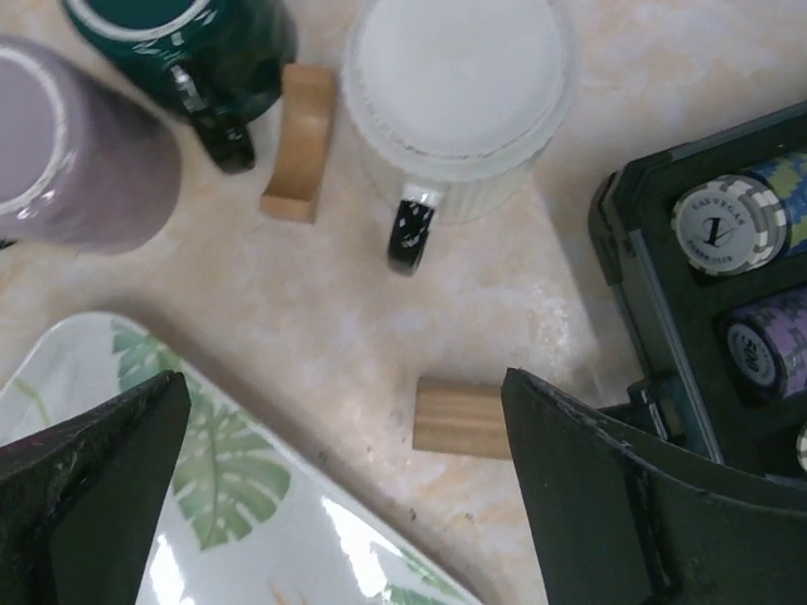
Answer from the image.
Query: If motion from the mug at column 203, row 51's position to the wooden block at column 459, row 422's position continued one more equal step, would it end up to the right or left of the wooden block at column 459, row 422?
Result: right
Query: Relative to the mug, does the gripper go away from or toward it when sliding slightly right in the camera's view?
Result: away from
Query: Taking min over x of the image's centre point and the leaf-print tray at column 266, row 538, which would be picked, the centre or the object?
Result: the object
